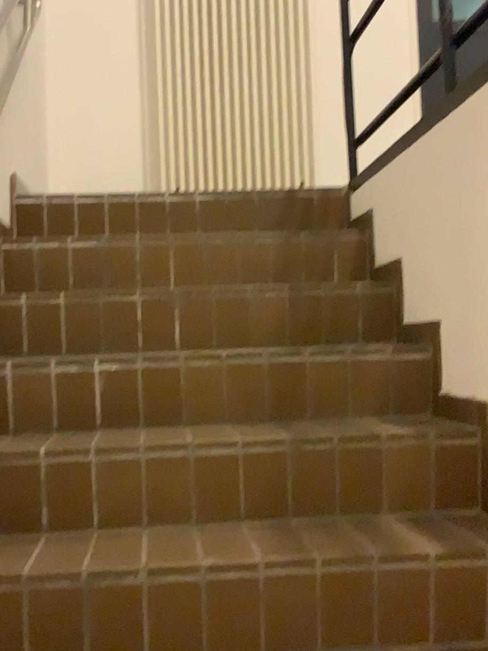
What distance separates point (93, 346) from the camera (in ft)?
7.37

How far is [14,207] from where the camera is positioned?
3021 millimetres

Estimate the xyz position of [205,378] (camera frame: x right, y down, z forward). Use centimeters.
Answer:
(-10, 13, 213)

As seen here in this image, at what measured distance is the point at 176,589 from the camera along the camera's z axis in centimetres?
153

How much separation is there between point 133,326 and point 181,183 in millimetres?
1880

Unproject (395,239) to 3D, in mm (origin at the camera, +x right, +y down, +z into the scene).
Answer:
(441, -251, 2475)

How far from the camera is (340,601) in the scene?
1.56 m

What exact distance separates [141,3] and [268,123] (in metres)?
0.89

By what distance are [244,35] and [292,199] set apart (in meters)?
1.38

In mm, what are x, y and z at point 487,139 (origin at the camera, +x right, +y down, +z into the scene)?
(509, -389, 1787)

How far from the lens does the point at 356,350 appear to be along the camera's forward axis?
2227mm

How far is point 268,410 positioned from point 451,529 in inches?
21.0

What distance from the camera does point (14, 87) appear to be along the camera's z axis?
3.67 meters

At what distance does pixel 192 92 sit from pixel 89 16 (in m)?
0.66

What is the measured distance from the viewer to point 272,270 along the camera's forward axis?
2.67 meters

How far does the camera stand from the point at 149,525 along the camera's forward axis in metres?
1.78

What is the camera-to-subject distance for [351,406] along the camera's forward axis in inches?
83.8
